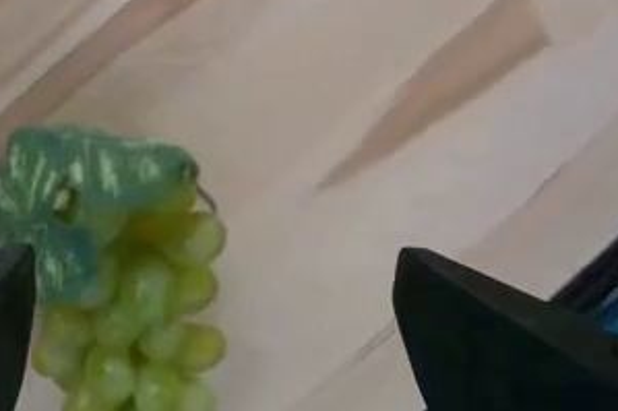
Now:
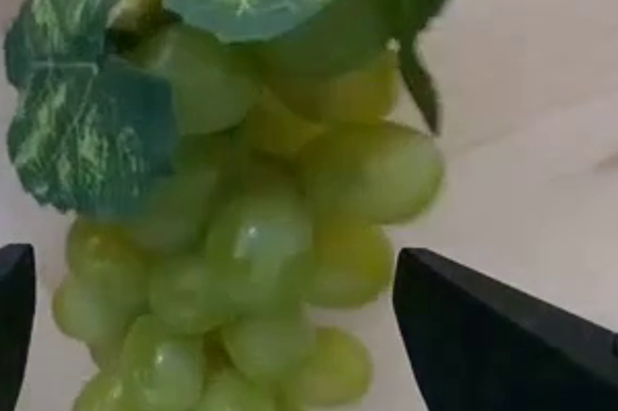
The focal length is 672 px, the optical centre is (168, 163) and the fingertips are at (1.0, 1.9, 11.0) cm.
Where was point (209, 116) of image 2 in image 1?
[107, 235]
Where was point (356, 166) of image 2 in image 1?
[182, 242]
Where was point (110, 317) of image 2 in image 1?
[74, 355]
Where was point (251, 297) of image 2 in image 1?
[149, 317]
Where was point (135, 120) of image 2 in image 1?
[73, 249]
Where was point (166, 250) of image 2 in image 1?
[100, 306]
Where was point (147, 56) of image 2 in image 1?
[71, 217]
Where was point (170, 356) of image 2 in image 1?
[113, 363]
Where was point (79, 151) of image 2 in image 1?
[46, 270]
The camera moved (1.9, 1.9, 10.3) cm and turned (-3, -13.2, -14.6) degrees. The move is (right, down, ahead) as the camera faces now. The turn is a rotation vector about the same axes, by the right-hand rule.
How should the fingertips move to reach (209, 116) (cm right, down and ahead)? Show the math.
Match in image 1: (107, 235)
Lens distortion: small
Corrected for the turn = (107, 235) rotated by (3, 13.2, 14.6) degrees = (249, 202)
Shift in y = 202 - 116 = 86 px
Pixels from centre = 202 - 163 = 39 px
Depth = (focal length * move down - pixels from centre * move ahead) / shift = (672 * 1.9 - 39 * 10.3) / 86 = (1276.8 - 401.7) / 86 = 875.1 / 86 = 10.2 cm
Right of the camera = (x - centre x) * depth / focal length = (209 - 168) * 10.2 / 672 = 0.6 cm
Down from the camera = (y - centre y) * depth / focal length = (116 - 163) * 10.2 / 672 = -0.7 cm
From the fingertips = (right, down, depth) - fingertips = (0.6, -0.7, 10.2) - (1.0, 1.9, 11.0) = (-0.4, -2.6, -0.8) cm
Is that point where the fingertips would close? no
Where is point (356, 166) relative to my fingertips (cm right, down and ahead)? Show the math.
Match in image 1: (182, 242)
Lens distortion: small
Corrected for the turn = (182, 242) rotated by (3, 13.2, 14.6) degrees = (322, 229)
Shift in y = 229 - 166 = 63 px
Pixels from centre = 229 - 163 = 66 px
Depth = (focal length * move down - pixels from centre * move ahead) / shift = (672 * 1.9 - 66 * 10.3) / 63 = (1276.8 - 679.8) / 63 = 597 / 63 = 9.5 cm
Right of the camera = (x - centre x) * depth / focal length = (356 - 168) * 9.5 / 672 = 2.7 cm
Down from the camera = (y - centre y) * depth / focal length = (166 - 163) * 9.5 / 672 = 0.0 cm
From the fingertips = (right, down, depth) - fingertips = (2.7, 0.0, 9.5) - (1.0, 1.9, 11.0) = (1.7, -1.9, -1.5) cm
Is that point where the fingertips would close? no
